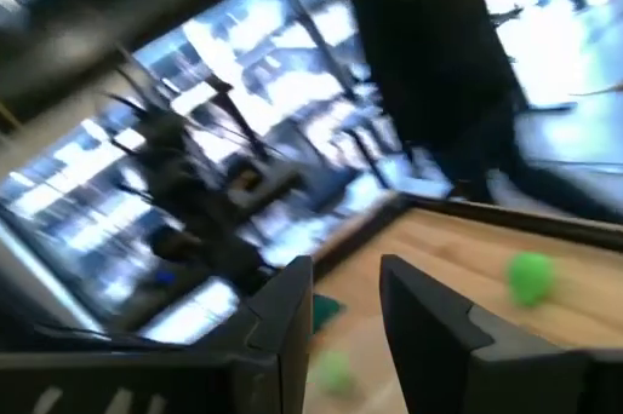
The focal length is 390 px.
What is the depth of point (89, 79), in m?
3.090
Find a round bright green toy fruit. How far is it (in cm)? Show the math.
Position in the image: (530, 270)
Edges: (530, 253), (530, 305)
Span in the image = 305 − 253 = 52 px
Actual span ≈ 5.9 cm
Distance = focal length × actual span / span in the image = 390 × 5.9 / 52 = 44.2 cm
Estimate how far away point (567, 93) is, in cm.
290.2
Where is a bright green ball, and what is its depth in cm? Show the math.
Position in the image: (333, 367)
Edges: (334, 352), (334, 392)
Span in the image = 392 − 352 = 40 px
Actual span ≈ 5.3 cm
Distance = focal length × actual span / span in the image = 390 × 5.3 / 40 = 51.7 cm
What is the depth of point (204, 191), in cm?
56.0
